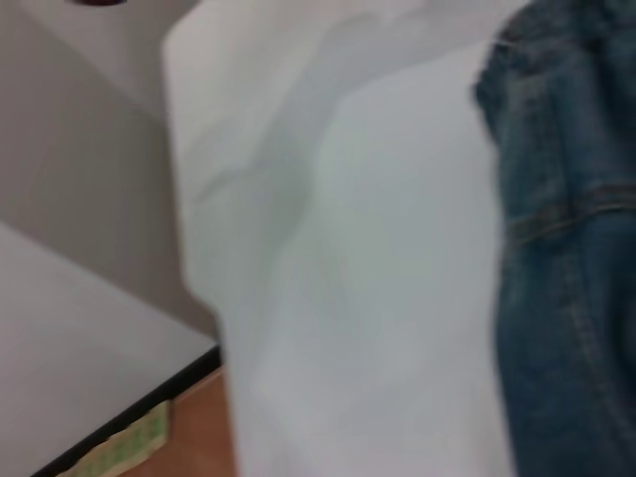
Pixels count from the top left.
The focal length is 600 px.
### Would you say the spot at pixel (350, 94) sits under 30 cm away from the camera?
no

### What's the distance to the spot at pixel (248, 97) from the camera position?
About 50.8 cm.

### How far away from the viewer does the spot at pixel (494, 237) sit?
About 30.4 cm.

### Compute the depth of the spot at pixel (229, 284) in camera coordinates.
About 40.2 cm.

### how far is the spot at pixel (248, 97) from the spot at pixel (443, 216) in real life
Looks like 24.5 cm.

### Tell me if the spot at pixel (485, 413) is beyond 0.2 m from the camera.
yes

